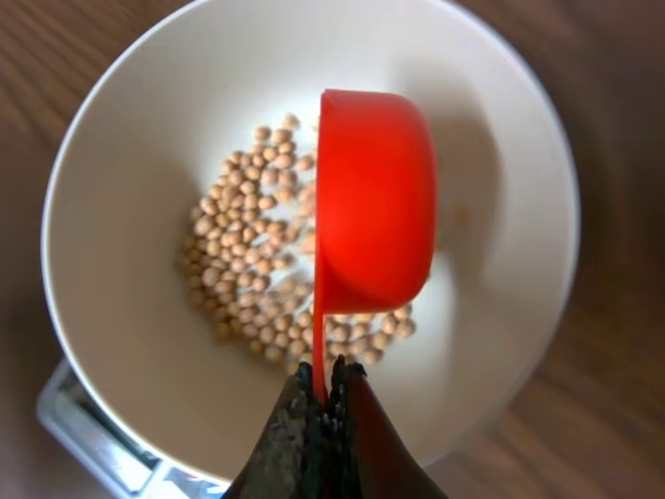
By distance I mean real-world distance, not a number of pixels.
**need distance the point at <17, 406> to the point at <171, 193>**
The direct distance between the point at <17, 406> and the point at <171, 193> works out to 16.1 centimeters.

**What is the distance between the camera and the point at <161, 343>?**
Looking through the camera, the point at <161, 343> is about 17.4 centimeters away.

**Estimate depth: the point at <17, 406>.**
The camera is separated from the point at <17, 406> by 24.2 centimeters.

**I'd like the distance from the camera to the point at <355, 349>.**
The point at <355, 349> sits 18.6 centimeters from the camera.

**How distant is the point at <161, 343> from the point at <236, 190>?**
distance from the point at <236, 190> to the point at <161, 343> is roughly 7.4 centimeters

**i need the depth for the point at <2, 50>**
From the viewpoint of this photo, the point at <2, 50> is 28.9 centimeters away.

